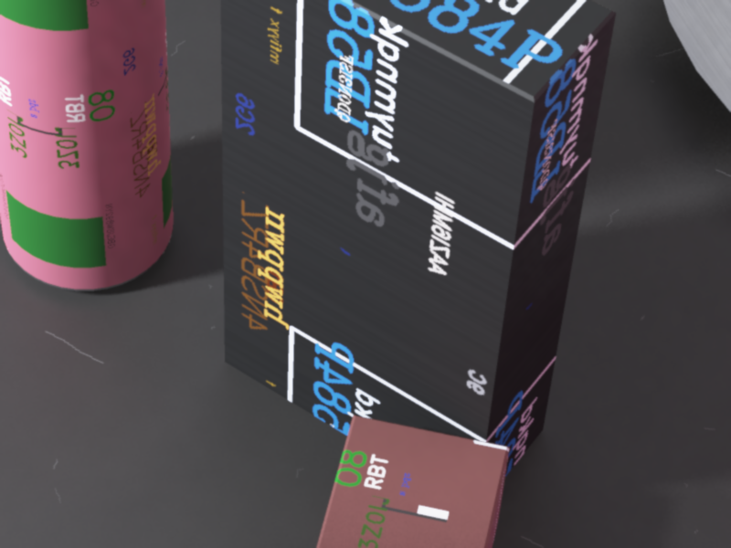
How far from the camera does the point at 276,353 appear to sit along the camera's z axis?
0.682 m

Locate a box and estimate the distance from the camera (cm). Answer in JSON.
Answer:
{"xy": [407, 203], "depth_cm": 59.3}

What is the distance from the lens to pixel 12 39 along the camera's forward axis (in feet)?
2.077

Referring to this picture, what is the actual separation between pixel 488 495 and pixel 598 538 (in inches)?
2.11

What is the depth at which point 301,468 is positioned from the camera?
68.2 centimetres

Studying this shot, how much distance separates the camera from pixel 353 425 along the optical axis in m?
0.645

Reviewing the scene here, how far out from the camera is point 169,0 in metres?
0.799

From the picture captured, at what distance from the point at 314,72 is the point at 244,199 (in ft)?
0.223

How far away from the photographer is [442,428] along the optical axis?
654 millimetres

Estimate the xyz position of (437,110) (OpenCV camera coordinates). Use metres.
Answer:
(0.017, -0.039, 0.561)

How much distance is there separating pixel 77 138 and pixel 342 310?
90mm

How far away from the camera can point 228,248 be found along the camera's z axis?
65.9cm

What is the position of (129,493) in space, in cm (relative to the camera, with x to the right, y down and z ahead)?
(-6.8, 6.3, 67.4)

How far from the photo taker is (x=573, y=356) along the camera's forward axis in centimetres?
71.1

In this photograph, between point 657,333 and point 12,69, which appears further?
point 657,333

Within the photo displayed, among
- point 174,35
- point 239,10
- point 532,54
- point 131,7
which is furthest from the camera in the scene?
point 174,35

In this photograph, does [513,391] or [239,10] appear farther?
[513,391]

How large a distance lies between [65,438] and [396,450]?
0.349 ft
